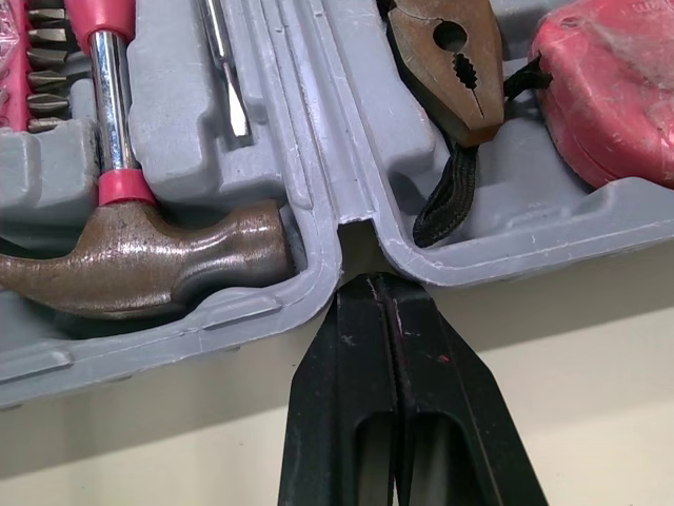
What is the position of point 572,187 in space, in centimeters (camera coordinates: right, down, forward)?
(5.6, -1.6, 9.8)

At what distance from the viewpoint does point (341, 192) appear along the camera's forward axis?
0.302ft

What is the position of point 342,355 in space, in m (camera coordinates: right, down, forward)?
(0.001, 0.016, 0.065)

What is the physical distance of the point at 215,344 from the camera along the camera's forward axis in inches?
3.25

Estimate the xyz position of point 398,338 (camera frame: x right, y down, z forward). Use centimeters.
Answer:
(1.0, 1.4, 7.0)

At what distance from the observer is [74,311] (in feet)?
0.296

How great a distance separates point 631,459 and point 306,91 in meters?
0.111

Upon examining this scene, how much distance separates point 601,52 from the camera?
0.309ft

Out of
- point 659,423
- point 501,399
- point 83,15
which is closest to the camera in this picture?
point 501,399

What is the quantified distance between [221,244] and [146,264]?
17mm

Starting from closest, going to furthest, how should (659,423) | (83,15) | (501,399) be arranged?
(501,399) < (659,423) < (83,15)

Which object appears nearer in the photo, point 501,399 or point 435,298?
point 501,399

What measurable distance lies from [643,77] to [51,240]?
5.73 inches

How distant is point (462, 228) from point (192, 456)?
8.3 cm

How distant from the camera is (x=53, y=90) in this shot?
0.371 ft

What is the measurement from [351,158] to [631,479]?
93 mm

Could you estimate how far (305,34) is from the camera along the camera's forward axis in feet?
0.345

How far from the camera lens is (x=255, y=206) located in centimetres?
9.4

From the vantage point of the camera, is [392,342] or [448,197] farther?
[448,197]

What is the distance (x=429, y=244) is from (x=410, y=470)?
4.6 cm

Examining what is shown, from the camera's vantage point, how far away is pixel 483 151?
10.2 centimetres

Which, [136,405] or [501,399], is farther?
[136,405]

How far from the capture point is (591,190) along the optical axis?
0.097 m
